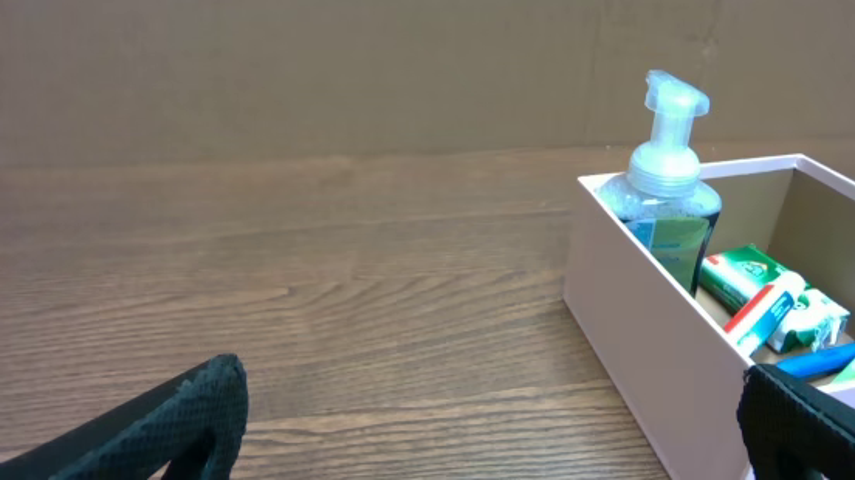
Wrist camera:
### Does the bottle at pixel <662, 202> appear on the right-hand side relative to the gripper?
Yes.

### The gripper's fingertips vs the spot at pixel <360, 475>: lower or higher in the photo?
Higher.

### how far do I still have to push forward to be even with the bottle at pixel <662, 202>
About 20.3 centimetres.

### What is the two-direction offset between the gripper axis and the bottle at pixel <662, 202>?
Right by 10.0 centimetres, down by 6.1 centimetres.

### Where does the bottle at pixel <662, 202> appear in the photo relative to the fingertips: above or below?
Above.

